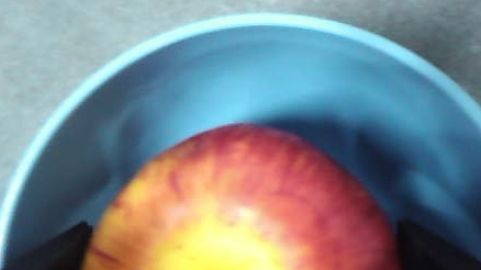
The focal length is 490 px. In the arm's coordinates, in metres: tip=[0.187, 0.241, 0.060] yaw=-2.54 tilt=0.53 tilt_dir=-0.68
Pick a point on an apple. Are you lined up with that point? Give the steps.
Apple: pixel (242, 257)
Going straight down, the gripper lands at: (248, 236)
Error right in the image ≈ 0.003 m
Error up in the image ≈ -0.001 m
Image right, in the arm's axes = (cos(yaw), sin(yaw)) = (cos(-2.54), sin(-2.54)) = (-0.824, -0.566)
Image up, in the arm's axes = (-sin(yaw), cos(yaw)) = (0.566, -0.824)
Move = error right × image right + error up × image up = 0.003 × (-0.824, -0.566) + (-0.001) × (0.566, -0.824) = (-0.003, -0.001) m
Goal = tip + move = (0.187, 0.241) + (-0.003, -0.001) = (0.184, 0.240) m
Length of the move = √((-0.003)² + (-0.001)²) = 0.003 m
Lined up (within 0.02 m)? 0.003 < 0.02, so yes
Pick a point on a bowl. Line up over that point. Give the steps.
Bowl: pixel (247, 65)
Going straight down, the gripper lands at: (248, 236)
Error right in the image ≈ -0.001 m
Error up in the image ≈ 0.044 m
Image right, in the arm's axes = (cos(yaw), sin(yaw)) = (cos(-2.54), sin(-2.54)) = (-0.824, -0.566)
Image up, in the arm's axes = (-sin(yaw), cos(yaw)) = (0.566, -0.824)
Move = error right × image right + error up × image up = -0.001 × (-0.824, -0.566) + 0.044 × (0.566, -0.824) = (0.026, -0.036) m
Goal = tip + move = (0.187, 0.241) + (0.026, -0.036) = (0.213, 0.205) m
Length of the move = √(0.026² + (-0.036)²) = 0.044 m
Lined up already (within 0.02 m)? 0.044 ≥ 0.02, so no
